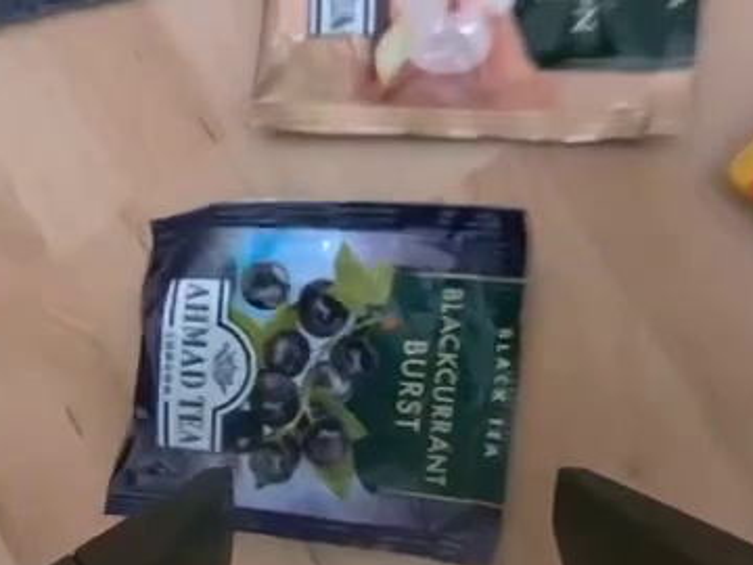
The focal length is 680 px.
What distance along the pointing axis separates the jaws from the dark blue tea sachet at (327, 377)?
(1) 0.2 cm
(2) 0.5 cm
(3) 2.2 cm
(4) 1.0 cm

(3)

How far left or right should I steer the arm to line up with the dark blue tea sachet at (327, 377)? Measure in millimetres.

12 mm left

